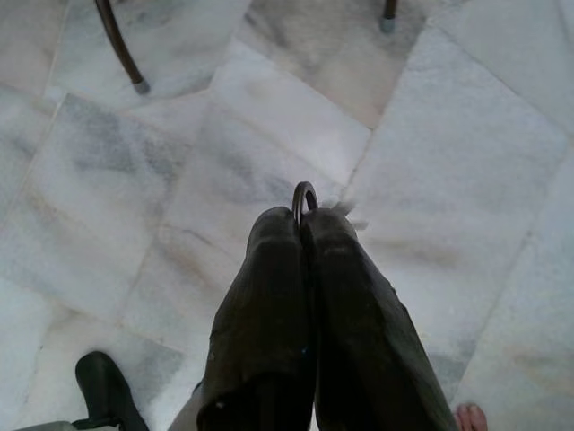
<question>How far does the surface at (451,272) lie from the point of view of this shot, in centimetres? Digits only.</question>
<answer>65.9</answer>
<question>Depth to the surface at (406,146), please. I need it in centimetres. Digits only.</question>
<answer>66.9</answer>
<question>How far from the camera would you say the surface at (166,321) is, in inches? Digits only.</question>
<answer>26.0</answer>
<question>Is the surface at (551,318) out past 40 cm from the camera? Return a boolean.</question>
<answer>True</answer>
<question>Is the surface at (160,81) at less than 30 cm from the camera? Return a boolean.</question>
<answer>False</answer>
